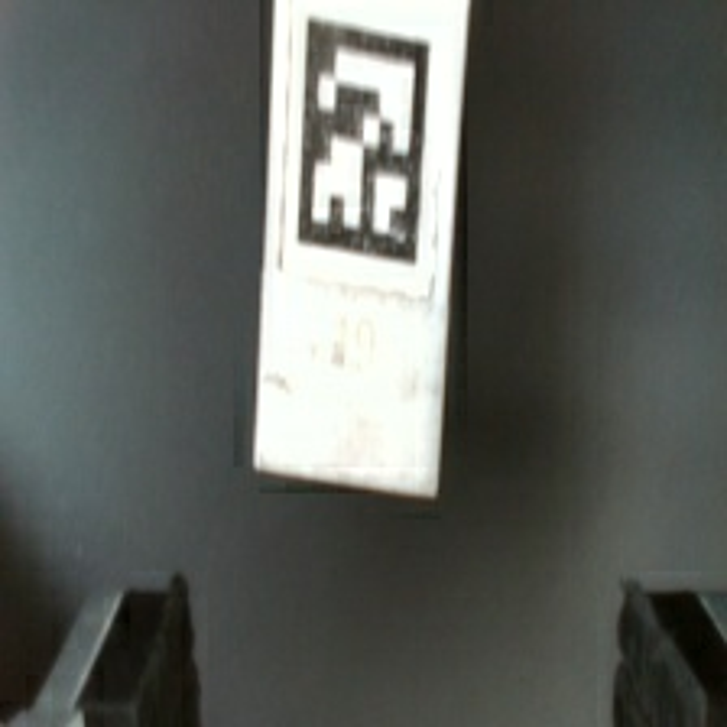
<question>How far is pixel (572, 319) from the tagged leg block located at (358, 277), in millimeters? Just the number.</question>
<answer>59</answer>
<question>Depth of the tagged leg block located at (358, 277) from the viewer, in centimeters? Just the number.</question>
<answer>8.4</answer>
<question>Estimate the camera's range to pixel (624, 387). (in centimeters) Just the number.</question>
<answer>11.9</answer>
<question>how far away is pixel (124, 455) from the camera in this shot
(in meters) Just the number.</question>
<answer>0.112</answer>
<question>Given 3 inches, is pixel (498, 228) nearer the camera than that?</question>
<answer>No</answer>
